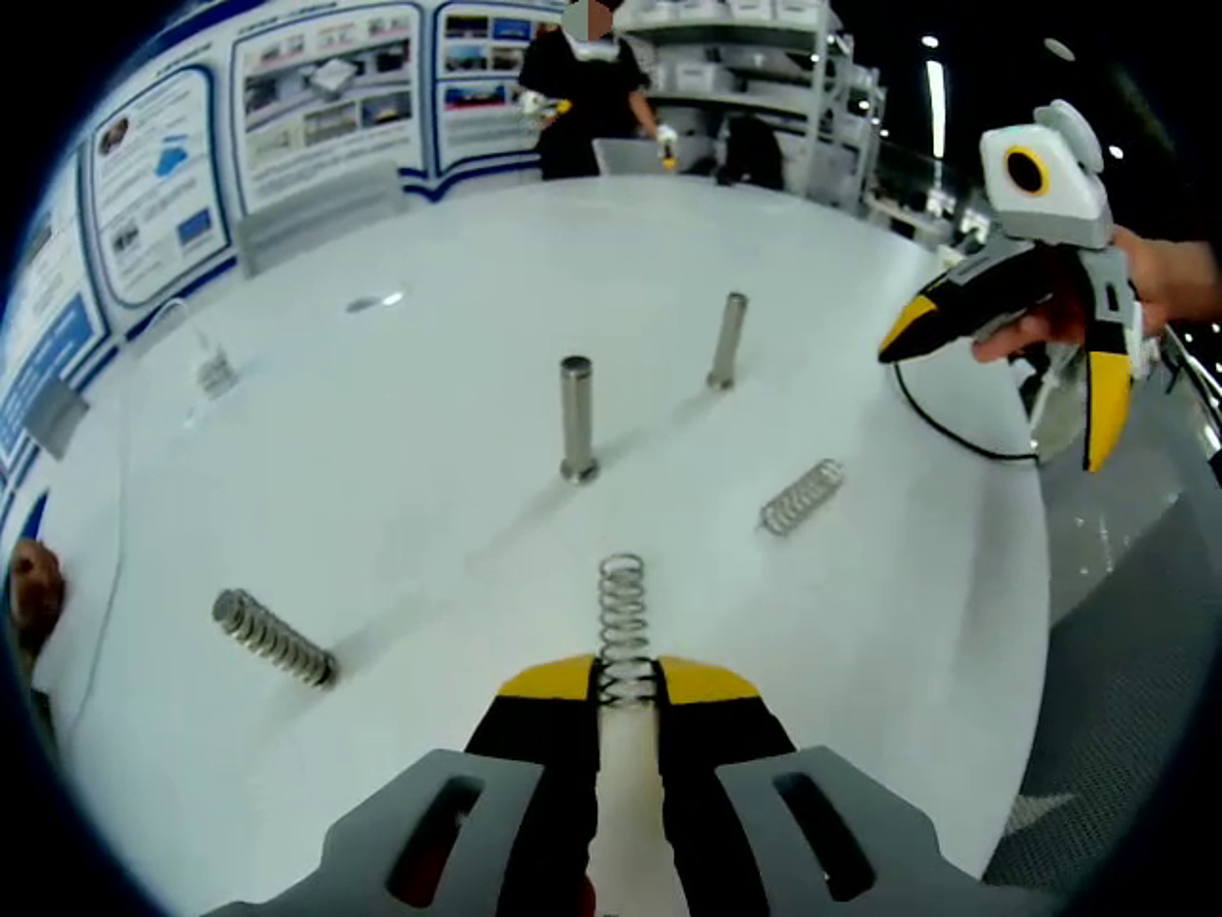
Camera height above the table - 0.136m
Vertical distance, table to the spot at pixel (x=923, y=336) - 0.073m
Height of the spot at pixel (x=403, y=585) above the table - 0.000m
